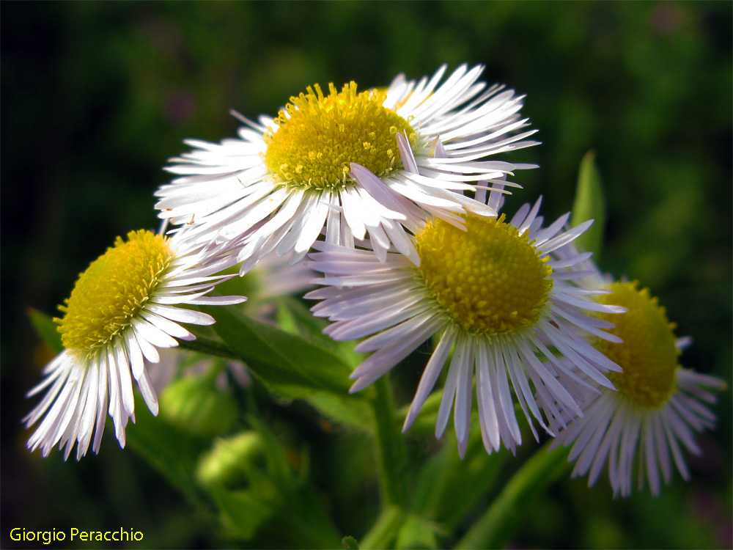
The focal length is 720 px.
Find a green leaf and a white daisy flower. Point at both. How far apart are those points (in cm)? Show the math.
Green leaf: at (281, 356), depth: about 3.4 cm
White daisy flower: at (349, 165), depth: about 3.5 cm
Difference in the image plane: about 1.0 cm
Depth difference = 3.5 - 3.4 = 0.1 cm
Straight-line distance = sqrt(difference in the image plane^2 + depth difference^2) = sqrt(1.0^2 + 0.1^2) = 1.0 cm
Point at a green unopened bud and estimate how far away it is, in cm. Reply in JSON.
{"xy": [198, 407], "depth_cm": 4.7}
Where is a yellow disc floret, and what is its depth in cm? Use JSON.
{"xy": [333, 136], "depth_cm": 3.6}
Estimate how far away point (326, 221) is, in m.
0.033
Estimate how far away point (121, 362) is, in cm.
3.3
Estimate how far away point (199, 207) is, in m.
0.036
